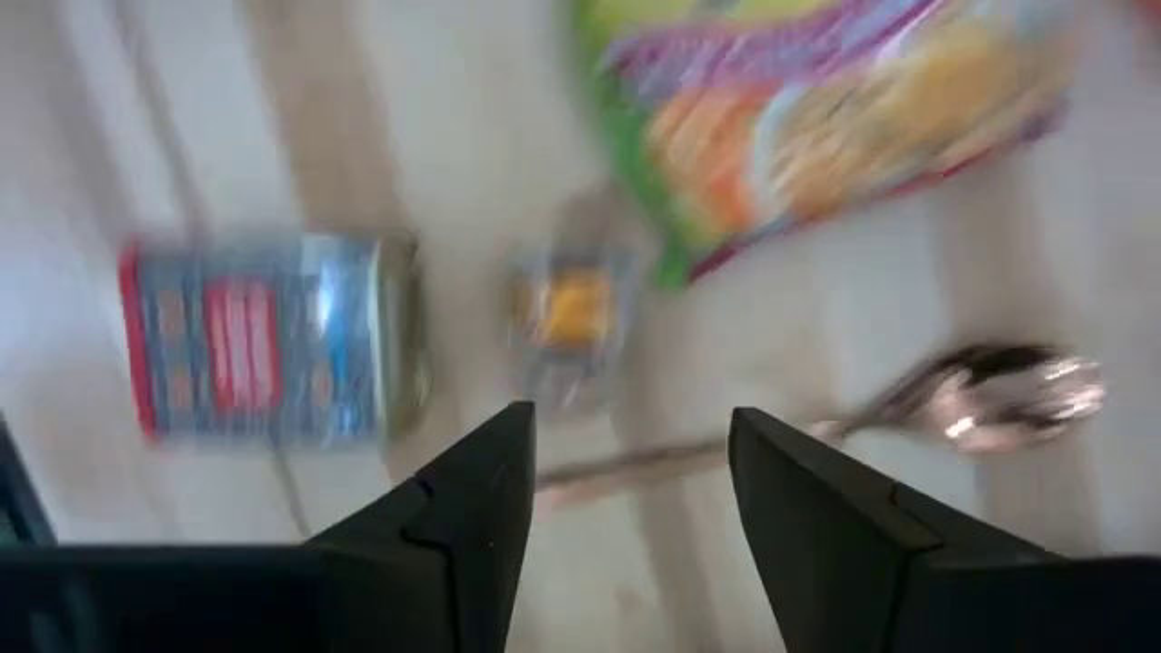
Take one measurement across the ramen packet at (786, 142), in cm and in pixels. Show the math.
Physical size ≈ 12.7 cm
Edge pixels: (610, 142), (1025, 142)
Size in pixels = 1025 − 610 = 415 px
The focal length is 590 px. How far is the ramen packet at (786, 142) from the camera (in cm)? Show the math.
Depth = focal length × physical size / size in pixels = 590 × 12.7 / 415 = 18.1 cm
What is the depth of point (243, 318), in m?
0.180
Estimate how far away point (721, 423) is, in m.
0.228
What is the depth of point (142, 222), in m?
0.220
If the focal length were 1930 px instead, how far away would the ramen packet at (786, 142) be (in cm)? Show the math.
Depth = focal length × physical size / size in pixels = 1930 × 12.7 / 415 = 59.1 cm
